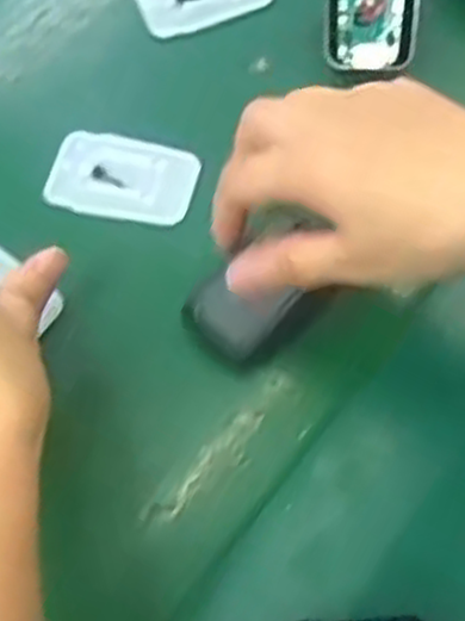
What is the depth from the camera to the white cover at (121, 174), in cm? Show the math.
Edges: (52, 164), (193, 195)
Real size parallel to the image plane ≈ 7.0 cm
Apparent size = √((193 − 52)² + (195 − 164)²) = 144 px
Focal length ≈ 860 px
Depth = focal length × real size ÷ apparent size = 860 × 7.0 ÷ 144 = 41.8 cm
